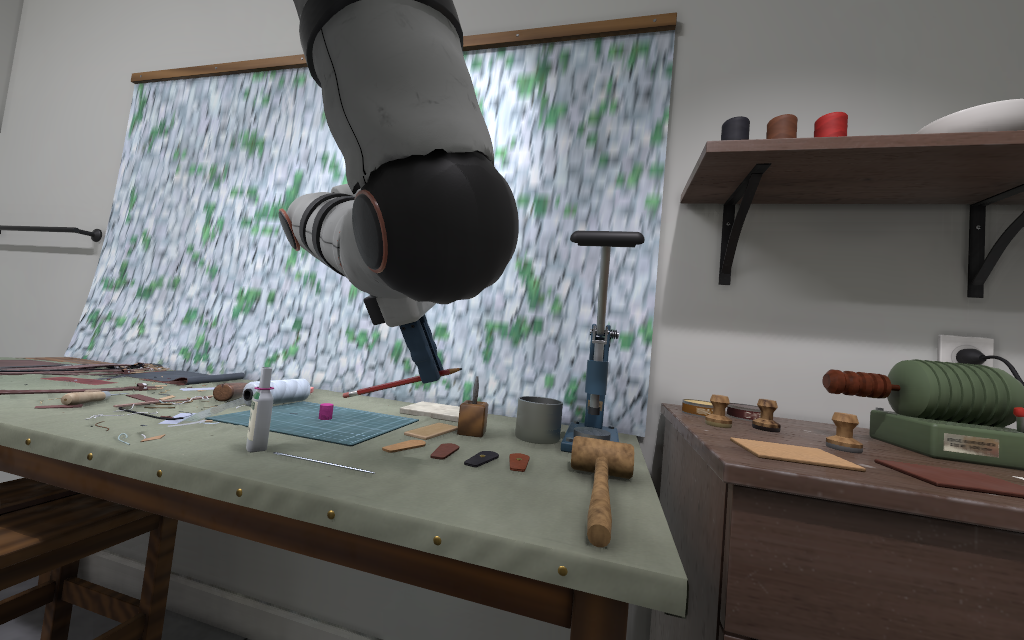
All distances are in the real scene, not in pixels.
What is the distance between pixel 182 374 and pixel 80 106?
4.084ft

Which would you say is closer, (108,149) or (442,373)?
(442,373)

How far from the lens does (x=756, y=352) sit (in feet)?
2.736

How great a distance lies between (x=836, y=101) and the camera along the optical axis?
0.834 meters

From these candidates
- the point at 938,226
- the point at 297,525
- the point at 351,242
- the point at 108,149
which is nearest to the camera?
the point at 351,242

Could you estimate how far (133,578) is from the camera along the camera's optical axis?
3.894ft

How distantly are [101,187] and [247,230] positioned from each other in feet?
2.398

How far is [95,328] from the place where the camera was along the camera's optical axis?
4.105ft

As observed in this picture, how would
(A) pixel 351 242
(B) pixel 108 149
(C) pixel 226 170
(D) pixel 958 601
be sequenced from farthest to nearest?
(B) pixel 108 149
(C) pixel 226 170
(D) pixel 958 601
(A) pixel 351 242

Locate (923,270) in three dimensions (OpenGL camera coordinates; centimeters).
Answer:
(84.1, 10.1, -77.3)

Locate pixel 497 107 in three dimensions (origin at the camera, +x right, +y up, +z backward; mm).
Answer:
(-39, 572, -1018)

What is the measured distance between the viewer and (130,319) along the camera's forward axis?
1.230 m

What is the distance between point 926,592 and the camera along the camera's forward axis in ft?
1.204

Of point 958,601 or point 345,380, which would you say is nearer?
point 958,601

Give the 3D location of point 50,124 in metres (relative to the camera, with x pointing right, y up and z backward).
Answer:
(-1.804, 0.764, -1.479)

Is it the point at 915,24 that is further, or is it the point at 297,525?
the point at 915,24

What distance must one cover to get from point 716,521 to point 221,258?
144.7 centimetres

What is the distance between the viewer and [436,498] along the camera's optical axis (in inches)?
17.15

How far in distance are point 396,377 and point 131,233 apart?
1.113 m

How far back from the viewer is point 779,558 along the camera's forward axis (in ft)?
1.305

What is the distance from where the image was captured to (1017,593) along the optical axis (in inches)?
13.82

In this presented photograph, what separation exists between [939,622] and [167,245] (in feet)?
6.122

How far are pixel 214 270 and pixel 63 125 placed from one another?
102.2cm
